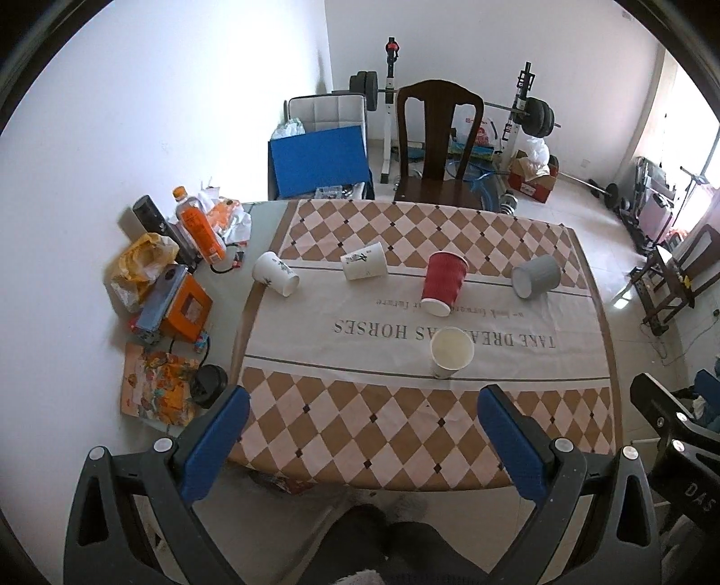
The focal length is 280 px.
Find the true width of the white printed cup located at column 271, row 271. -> about 62 millimetres
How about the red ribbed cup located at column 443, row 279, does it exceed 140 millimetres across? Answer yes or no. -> no
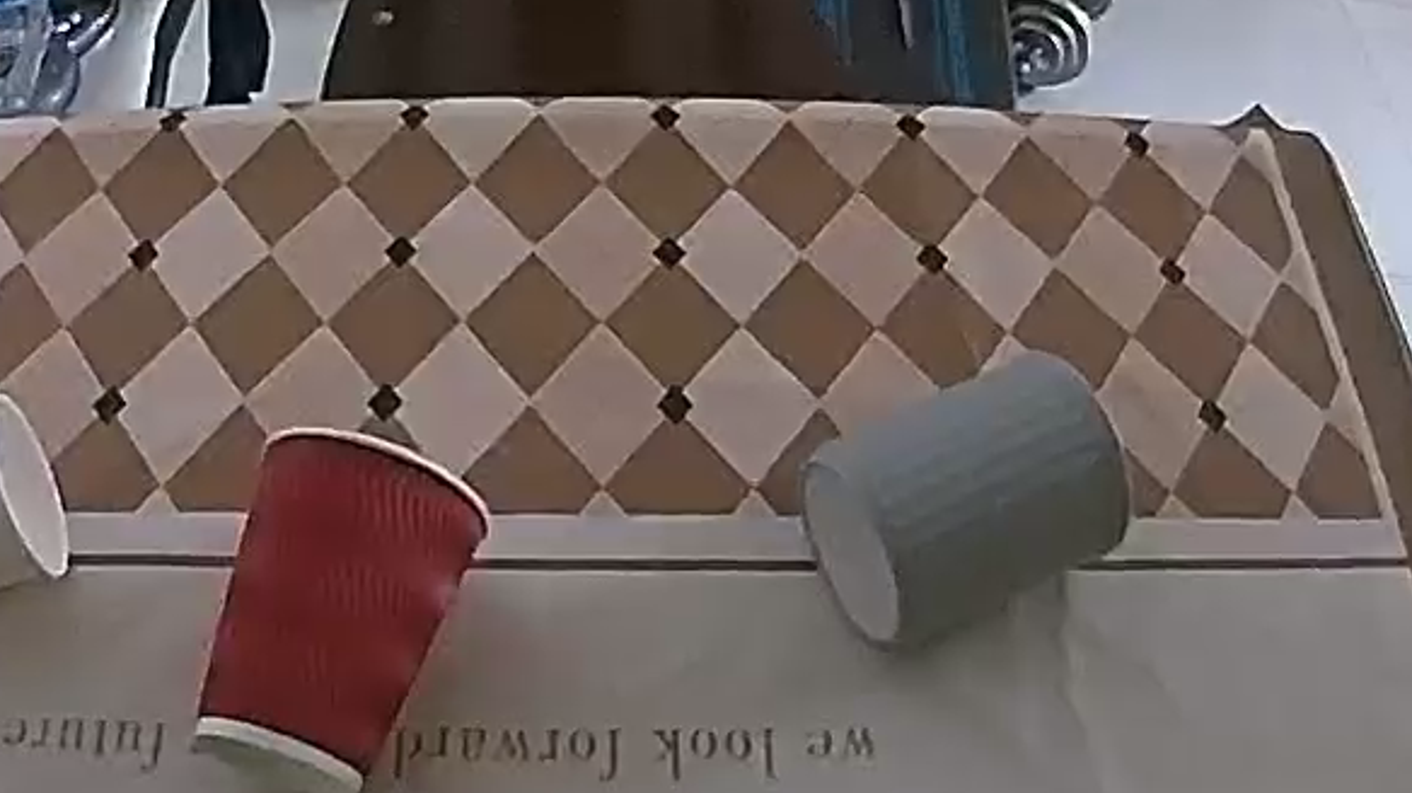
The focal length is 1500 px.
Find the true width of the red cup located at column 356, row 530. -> about 74 millimetres
